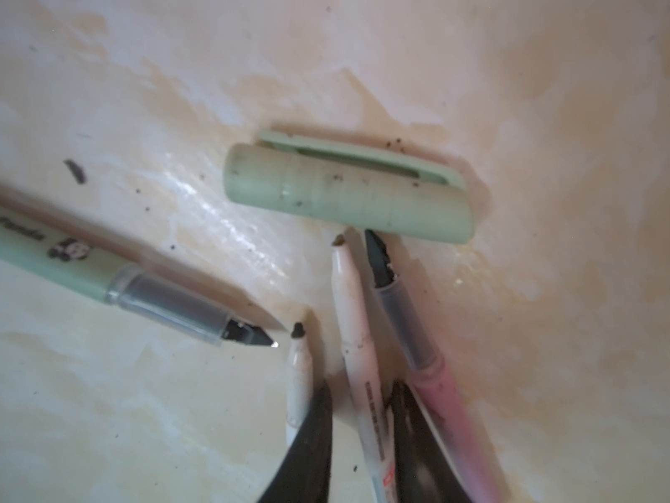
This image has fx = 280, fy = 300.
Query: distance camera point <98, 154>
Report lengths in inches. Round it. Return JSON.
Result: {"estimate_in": 3}
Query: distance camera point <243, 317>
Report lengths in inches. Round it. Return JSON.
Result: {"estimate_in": 4}
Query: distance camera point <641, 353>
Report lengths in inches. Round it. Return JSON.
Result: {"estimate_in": 3}
